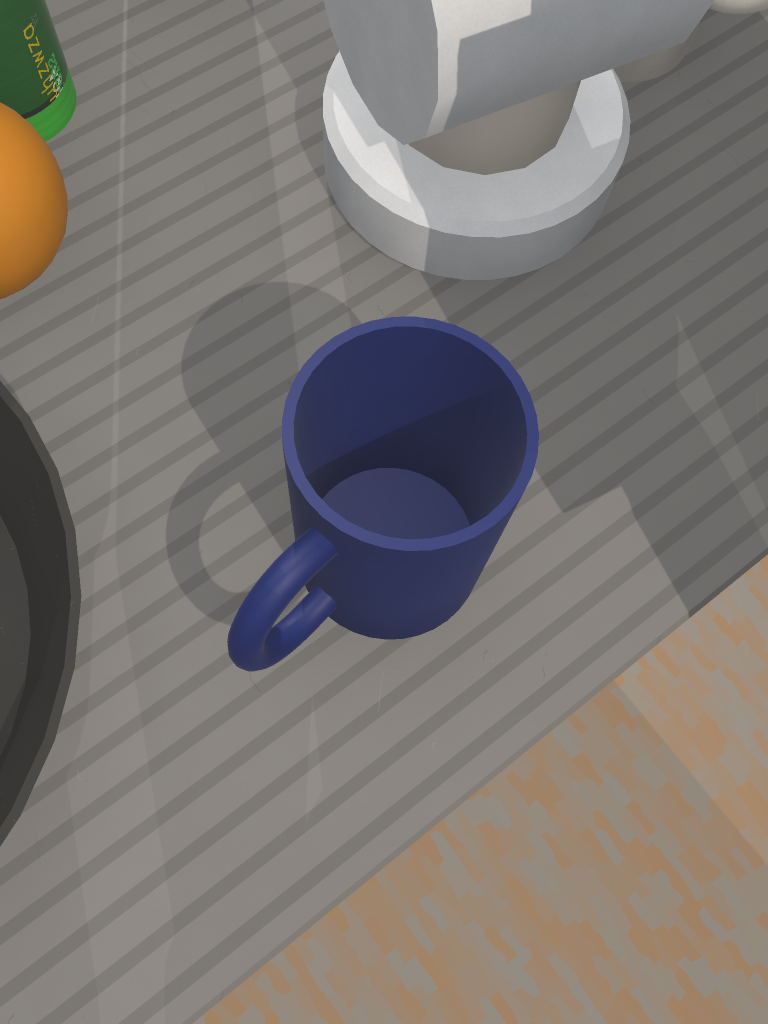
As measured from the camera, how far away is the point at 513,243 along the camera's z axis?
0.343 meters

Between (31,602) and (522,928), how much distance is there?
0.780 m

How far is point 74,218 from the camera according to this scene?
369mm

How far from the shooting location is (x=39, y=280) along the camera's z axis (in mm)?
358

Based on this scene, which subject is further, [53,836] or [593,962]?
[593,962]

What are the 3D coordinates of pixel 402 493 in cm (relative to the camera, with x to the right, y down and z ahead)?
(0.7, -0.7, 33.1)

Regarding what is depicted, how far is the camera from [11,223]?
1.015 feet

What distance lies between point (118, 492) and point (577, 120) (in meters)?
0.223

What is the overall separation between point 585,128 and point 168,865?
0.302 m

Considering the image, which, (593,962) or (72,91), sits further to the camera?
(593,962)

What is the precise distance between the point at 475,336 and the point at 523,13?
0.323 ft

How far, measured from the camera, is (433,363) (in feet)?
0.852

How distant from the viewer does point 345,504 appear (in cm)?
32.8

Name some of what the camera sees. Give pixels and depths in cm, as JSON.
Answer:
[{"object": "mug", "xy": [395, 470], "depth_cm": 33.4}]

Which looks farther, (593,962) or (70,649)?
(593,962)

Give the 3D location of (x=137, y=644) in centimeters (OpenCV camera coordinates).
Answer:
(-8.3, 4.5, 31.2)

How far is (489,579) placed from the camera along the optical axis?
1.068ft

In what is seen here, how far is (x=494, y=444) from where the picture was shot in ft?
0.887
